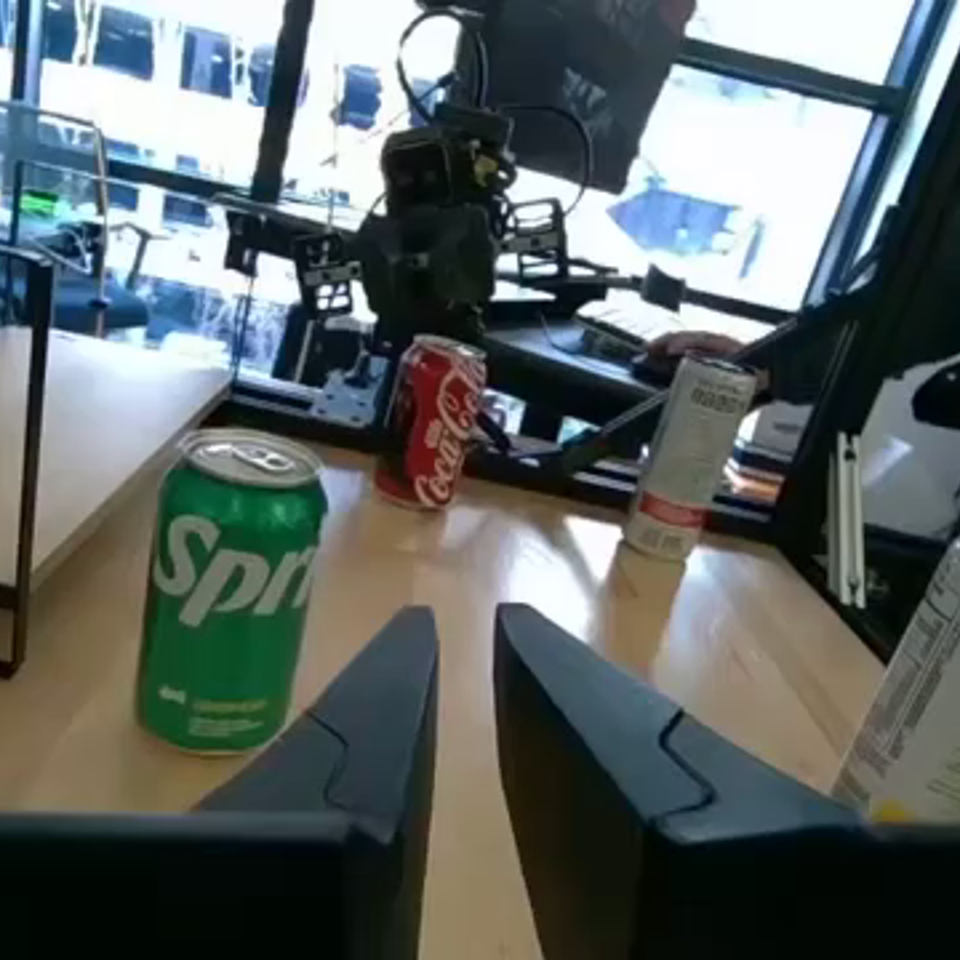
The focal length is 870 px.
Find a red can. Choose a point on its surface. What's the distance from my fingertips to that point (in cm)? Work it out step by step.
Where the fingertips would meet: pixel (458, 640), depth ≈ 11.0 cm
Red can: pixel (444, 372), depth ≈ 61.8 cm
Forward = object depth - fingertip depth = 61.8 - 11.0 = 50.8 cm
Right of the fingertips ≈ 3.7 cm
Down from the fingertips ≈ -10.3 cm
Distance = sqrt(forward^2 + right^2 + down^2) = sqrt(50.8^2 + 3.7^2 + (-10.3)^2) = 52.0 cm
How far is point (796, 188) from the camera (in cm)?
297.4
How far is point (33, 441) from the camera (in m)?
0.33
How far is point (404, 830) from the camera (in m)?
0.06
